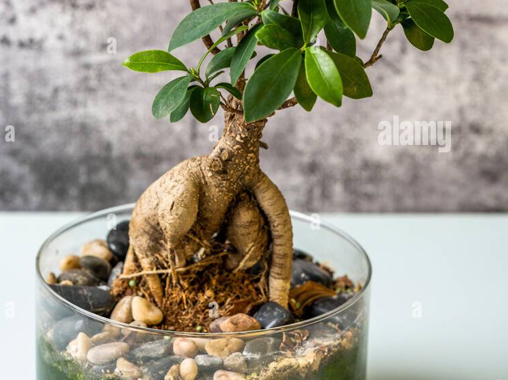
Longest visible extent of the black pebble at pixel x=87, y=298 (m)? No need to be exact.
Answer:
0.04
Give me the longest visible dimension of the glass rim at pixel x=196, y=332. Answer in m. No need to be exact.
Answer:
0.19
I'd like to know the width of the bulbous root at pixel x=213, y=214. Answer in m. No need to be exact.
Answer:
0.10
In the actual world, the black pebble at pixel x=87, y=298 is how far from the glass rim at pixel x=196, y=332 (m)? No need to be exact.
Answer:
0.11
